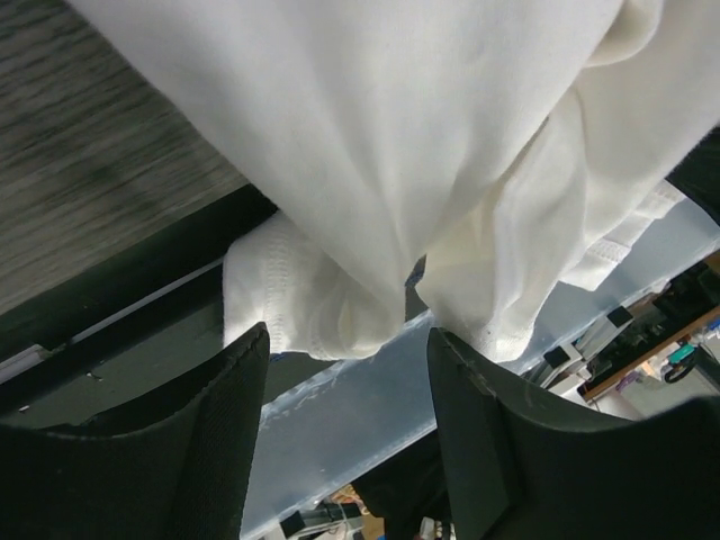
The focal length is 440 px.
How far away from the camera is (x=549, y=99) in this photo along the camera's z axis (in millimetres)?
110

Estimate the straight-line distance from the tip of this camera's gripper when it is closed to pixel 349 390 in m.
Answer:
0.16

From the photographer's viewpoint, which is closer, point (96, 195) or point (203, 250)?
point (96, 195)

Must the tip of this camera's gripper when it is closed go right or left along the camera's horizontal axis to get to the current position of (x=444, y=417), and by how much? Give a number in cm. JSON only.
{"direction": "right", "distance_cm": 2.6}

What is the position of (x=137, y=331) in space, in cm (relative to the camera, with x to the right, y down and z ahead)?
(-7.5, 2.0, 14.8)

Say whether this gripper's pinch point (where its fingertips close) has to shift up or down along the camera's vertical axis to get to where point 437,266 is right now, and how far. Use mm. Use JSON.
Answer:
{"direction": "up", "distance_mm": 20}

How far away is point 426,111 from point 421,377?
0.29 meters

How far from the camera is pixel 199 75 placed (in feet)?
0.26

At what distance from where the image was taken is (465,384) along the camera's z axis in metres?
0.10

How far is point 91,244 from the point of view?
0.11 metres

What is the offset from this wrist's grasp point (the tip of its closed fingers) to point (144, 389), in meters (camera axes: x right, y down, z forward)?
(-0.081, 0.027, 0.021)

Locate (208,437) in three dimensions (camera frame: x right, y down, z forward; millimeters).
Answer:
(-29, 31, 84)

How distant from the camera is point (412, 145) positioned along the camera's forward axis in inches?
4.35

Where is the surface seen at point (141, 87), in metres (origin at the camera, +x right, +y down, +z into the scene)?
(-0.043, -0.037, 0.086)

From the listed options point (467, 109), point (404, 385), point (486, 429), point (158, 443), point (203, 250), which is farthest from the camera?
point (404, 385)

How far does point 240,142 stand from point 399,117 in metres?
0.04

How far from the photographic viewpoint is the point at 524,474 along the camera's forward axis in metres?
0.07

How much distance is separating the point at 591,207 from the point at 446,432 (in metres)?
0.09

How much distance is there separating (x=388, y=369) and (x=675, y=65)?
0.24 meters

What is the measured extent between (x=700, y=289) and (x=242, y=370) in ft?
9.72

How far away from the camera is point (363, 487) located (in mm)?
881

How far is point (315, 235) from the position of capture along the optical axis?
11.3 centimetres

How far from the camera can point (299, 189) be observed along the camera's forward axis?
10.3 centimetres

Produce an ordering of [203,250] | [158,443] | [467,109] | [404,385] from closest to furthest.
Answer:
1. [158,443]
2. [467,109]
3. [203,250]
4. [404,385]

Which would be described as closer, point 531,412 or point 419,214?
point 531,412

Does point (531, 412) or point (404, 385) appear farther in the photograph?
point (404, 385)

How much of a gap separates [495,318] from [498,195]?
0.125 ft
